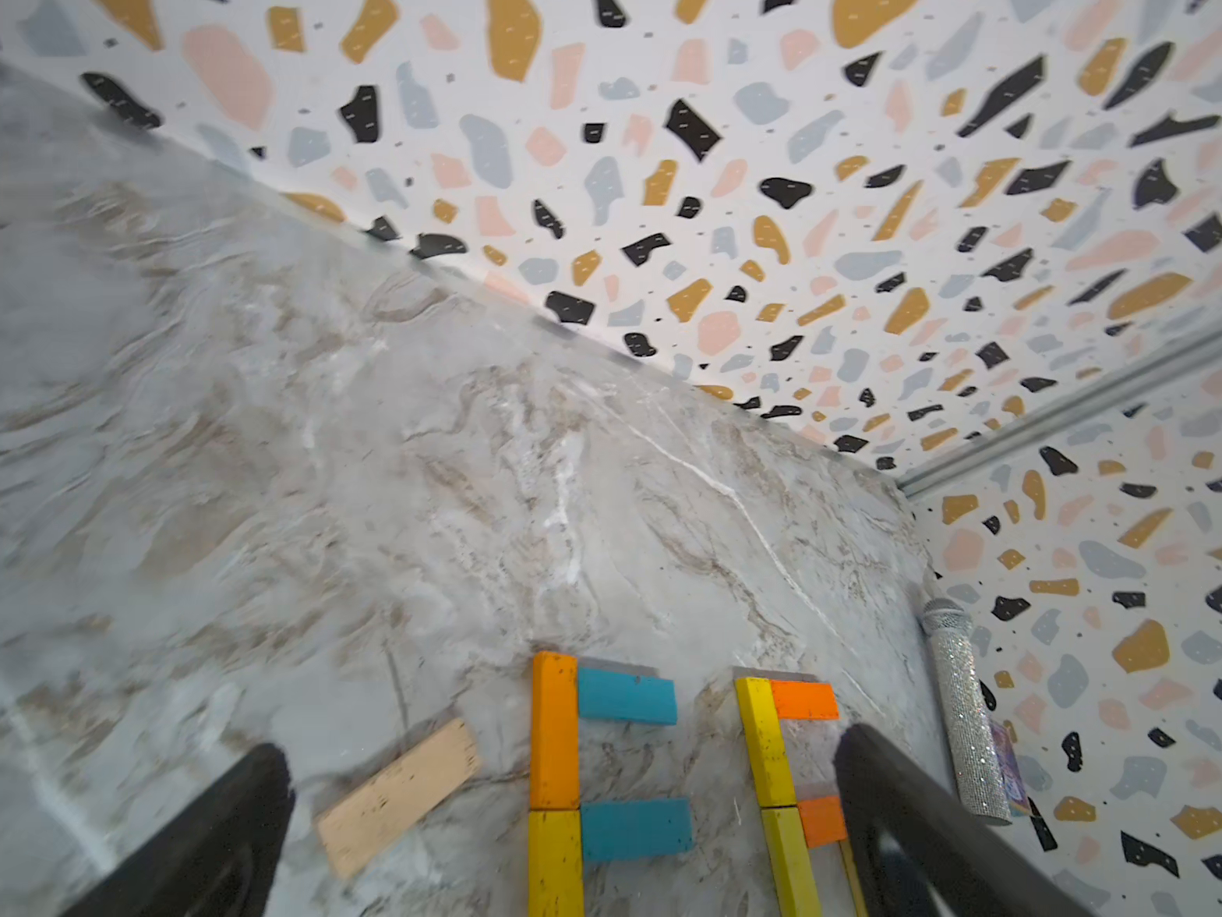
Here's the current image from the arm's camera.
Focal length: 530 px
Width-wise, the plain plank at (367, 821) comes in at 31 mm.
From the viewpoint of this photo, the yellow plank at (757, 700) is 445 mm away.
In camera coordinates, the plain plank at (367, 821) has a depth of 270 mm.
